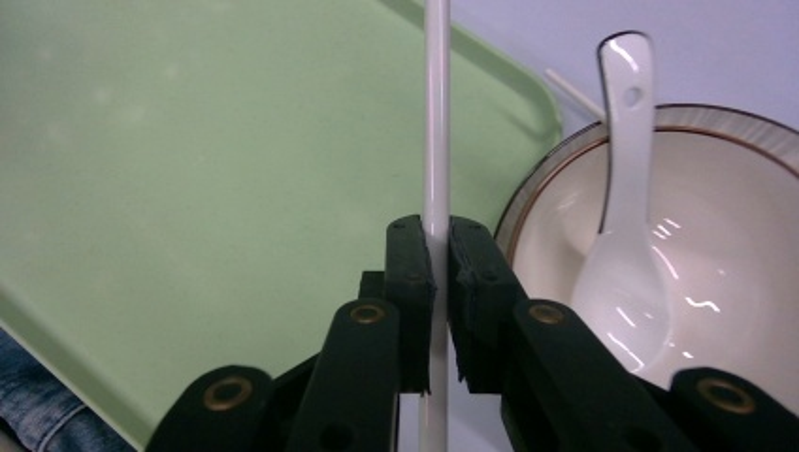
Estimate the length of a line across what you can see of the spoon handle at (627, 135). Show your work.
Real span ≈ 6.9 cm
Opposite edges: (625, 34), (629, 230)
Span in the image = √((629 − 625)² + (230 − 34)²) = 196 px
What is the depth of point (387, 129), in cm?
21.9
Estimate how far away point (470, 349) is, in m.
0.078
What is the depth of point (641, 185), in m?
0.145
